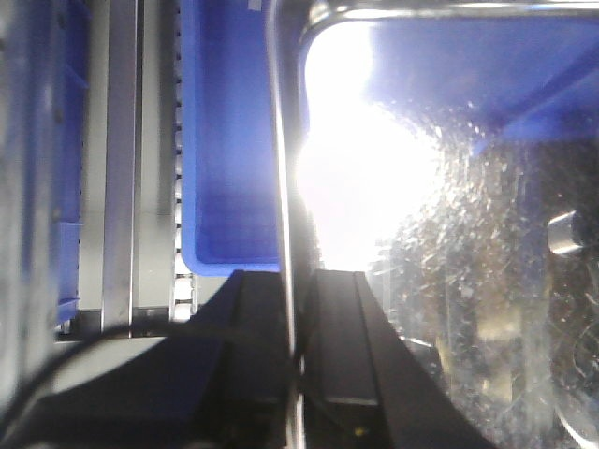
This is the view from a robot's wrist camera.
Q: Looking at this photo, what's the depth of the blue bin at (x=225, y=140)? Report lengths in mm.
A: That's 691 millimeters.
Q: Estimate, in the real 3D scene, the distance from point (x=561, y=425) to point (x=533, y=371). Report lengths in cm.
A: Approximately 2 centimeters.
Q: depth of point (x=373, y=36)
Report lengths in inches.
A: Its depth is about 5 inches.
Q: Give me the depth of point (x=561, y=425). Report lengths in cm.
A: The camera is 14 centimeters from point (x=561, y=425).
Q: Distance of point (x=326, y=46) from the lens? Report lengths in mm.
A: I'd say 124 millimeters.
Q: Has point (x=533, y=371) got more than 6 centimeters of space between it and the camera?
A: Yes.
